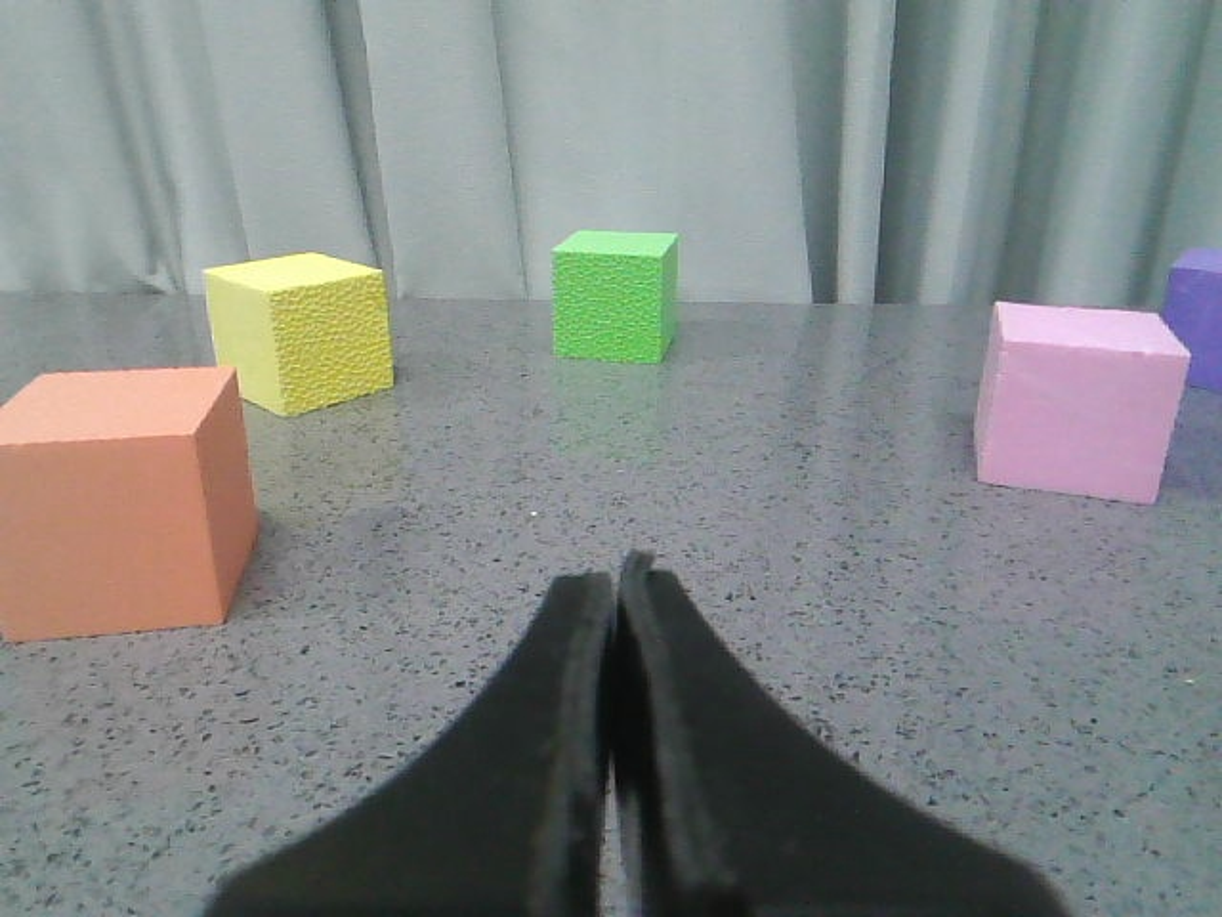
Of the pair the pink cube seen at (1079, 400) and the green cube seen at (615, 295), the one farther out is the green cube.
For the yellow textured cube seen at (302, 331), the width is 8.5 centimetres.
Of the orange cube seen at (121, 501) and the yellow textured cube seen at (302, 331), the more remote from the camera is the yellow textured cube.
